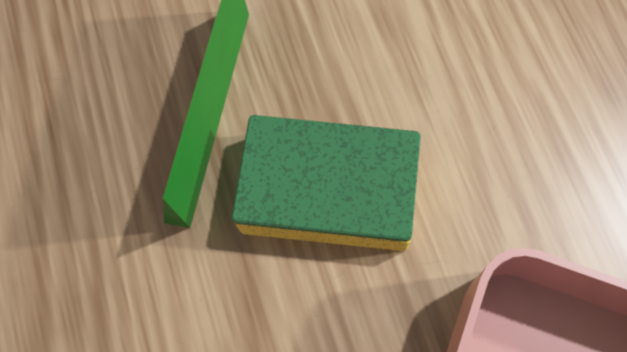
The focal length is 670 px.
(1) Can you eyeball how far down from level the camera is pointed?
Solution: Around 70 degrees.
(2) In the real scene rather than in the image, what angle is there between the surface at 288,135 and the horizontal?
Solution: Around 0 degrees.
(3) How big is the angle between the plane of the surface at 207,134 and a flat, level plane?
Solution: Around 90 degrees.
